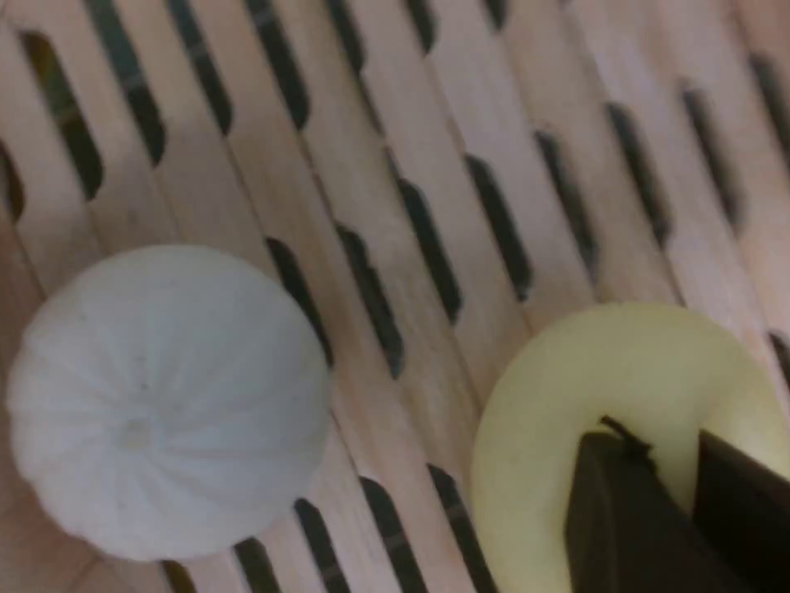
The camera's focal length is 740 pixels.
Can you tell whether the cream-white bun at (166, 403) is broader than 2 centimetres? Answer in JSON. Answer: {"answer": true}
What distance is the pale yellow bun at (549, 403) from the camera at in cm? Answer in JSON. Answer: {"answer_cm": 11.2}
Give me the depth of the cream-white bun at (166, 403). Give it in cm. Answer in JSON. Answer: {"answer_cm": 11.0}
